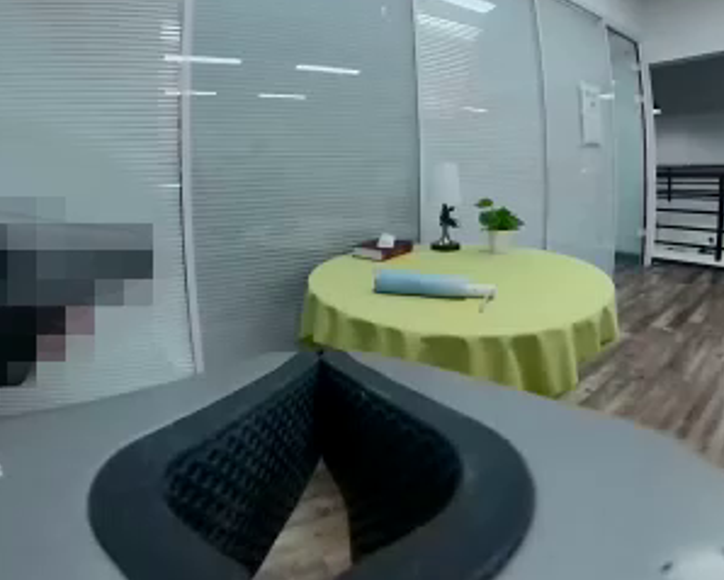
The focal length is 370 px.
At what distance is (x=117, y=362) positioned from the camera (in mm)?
1323

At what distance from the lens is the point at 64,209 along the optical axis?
3.474 ft

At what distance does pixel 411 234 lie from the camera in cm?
183.9

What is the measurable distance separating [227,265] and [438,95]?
1.328 m

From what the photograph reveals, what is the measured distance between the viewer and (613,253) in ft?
10.091

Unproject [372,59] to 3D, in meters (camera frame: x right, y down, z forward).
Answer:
(0.070, -1.042, 1.456)

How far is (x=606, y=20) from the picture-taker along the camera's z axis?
7.864 feet

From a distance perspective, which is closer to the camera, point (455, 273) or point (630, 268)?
point (455, 273)

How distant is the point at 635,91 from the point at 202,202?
4.116 meters

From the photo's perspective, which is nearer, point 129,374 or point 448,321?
point 448,321

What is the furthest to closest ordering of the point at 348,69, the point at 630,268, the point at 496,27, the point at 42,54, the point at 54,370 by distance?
the point at 630,268 > the point at 496,27 > the point at 348,69 > the point at 54,370 > the point at 42,54

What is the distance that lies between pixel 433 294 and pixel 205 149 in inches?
38.24

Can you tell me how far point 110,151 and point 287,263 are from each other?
836mm

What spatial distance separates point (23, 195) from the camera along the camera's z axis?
0.967 metres

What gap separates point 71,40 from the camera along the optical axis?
85.9 cm

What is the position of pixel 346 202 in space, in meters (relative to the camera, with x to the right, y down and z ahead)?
(-0.068, -0.382, 1.607)

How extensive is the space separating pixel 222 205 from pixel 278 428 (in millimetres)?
1394

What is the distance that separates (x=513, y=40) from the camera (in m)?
1.878

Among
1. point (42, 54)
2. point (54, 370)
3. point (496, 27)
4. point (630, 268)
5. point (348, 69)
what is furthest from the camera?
point (630, 268)

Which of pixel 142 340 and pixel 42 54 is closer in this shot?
pixel 42 54

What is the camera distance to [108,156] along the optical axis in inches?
42.35

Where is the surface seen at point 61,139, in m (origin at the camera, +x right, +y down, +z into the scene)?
(-1.063, -0.455, 0.973)

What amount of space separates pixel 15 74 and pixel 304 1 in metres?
1.215
